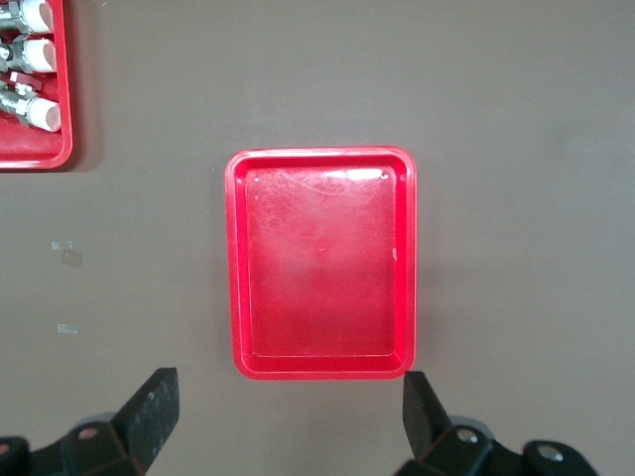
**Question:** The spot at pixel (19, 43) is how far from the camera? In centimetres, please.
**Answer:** 51.1 centimetres.

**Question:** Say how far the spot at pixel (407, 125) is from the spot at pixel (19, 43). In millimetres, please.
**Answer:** 539 millimetres.

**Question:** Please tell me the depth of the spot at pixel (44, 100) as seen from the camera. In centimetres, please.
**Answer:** 52.5 centimetres.

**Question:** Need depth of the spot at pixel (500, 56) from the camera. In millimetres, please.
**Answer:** 537 millimetres.

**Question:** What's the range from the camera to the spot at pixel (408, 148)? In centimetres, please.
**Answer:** 55.4 centimetres.

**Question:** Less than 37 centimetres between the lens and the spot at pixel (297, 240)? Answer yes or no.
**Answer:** No.

